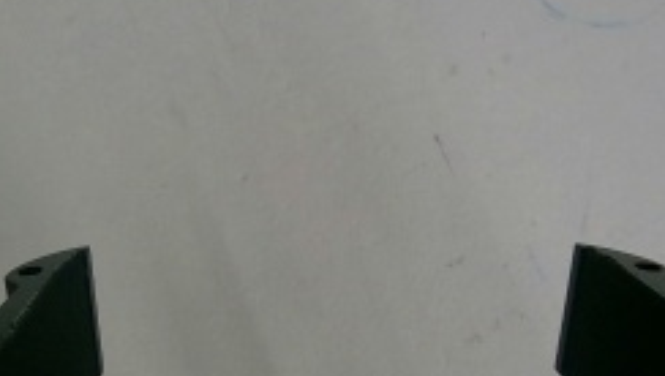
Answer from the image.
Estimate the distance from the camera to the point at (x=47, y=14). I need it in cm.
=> About 19.3 cm
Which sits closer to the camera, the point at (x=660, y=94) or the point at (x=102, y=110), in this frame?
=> The point at (x=102, y=110)
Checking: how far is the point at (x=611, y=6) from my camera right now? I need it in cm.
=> About 24.7 cm
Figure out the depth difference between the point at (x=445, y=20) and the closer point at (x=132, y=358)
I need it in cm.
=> About 5.0 cm
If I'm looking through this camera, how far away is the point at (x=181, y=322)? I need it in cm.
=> About 18.5 cm
